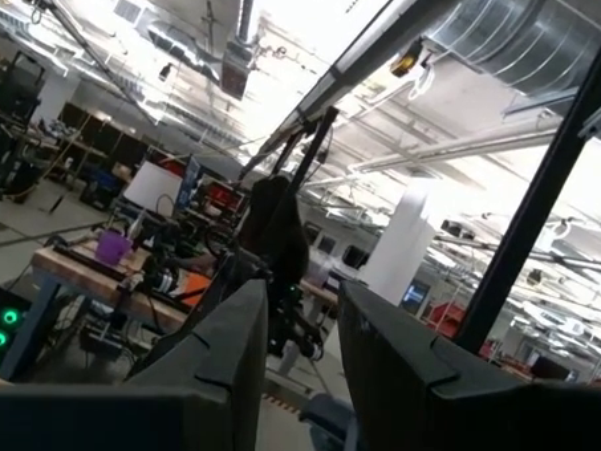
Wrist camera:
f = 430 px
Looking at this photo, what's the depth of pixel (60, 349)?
Somewhere near 2.39 meters.
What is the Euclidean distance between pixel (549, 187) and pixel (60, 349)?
That's roughly 2.59 meters.
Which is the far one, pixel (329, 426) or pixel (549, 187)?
The more distant is pixel (329, 426).
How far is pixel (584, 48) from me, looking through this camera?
Somewhere near 2.24 meters.
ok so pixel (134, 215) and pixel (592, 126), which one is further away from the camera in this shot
Pixel (134, 215) is the more distant one.
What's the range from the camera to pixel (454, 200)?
Pixel (454, 200) sits about 5.32 meters away.
